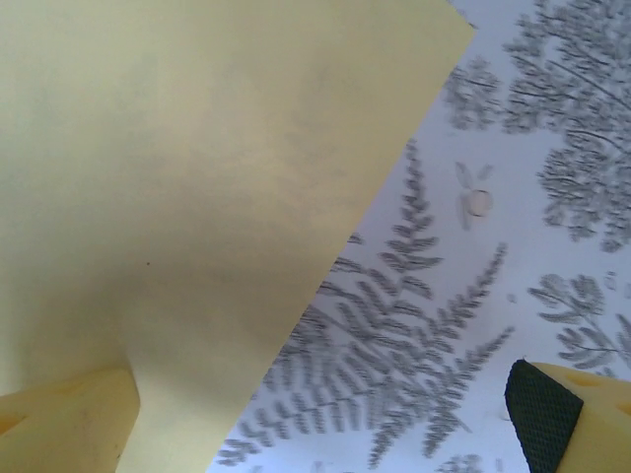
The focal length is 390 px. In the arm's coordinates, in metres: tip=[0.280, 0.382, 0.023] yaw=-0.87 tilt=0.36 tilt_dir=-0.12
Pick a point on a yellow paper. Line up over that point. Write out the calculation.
Yellow paper: pixel (198, 150)
Spot straight below the gripper: (311, 360)
Offset right in the picture ~ -0.025 m
Offset up in the picture ~ 0.056 m
Picture right, in the arm's axes = (cos(yaw), sin(yaw)) = (cos(-0.87), sin(-0.87)) = (0.645, -0.764)
Picture up, in the arm's axes = (-sin(yaw), cos(yaw)) = (0.764, 0.645)
Move = offset right * picture right + offset up * picture up = -0.025 * (0.645, -0.764) + 0.056 * (0.764, 0.645) = (0.027, 0.055) m
Goal = tip + move = (0.280, 0.382) + (0.027, 0.055) = (0.307, 0.437) m
Length of the move = sqrt(0.027**2 + 0.055**2) = 0.061 m
Already lined up (within 0.02 m)? 0.061 >= 0.02, so no
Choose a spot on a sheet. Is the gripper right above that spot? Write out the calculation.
Sheet: pixel (485, 261)
Spot straight below the gripper: (311, 360)
Offset right in the picture ~ 0.053 m
Offset up in the picture ~ 0.023 m
Picture right, in the arm's axes = (cos(yaw), sin(yaw)) = (cos(-0.87), sin(-0.87)) = (0.645, -0.764)
Picture up, in the arm's axes = (-sin(yaw), cos(yaw)) = (0.764, 0.645)
Move = offset right * picture right + offset up * picture up = 0.053 * (0.645, -0.764) + 0.023 * (0.764, 0.645) = (0.052, -0.026) m
Goal = tip + move = (0.280, 0.382) + (0.052, -0.026) = (0.332, 0.356) m
Length of the move = sqrt(0.052**2 + (-0.026)**2) = 0.058 m
Lined up (within 0.02 m)? 0.058 >= 0.02, so no
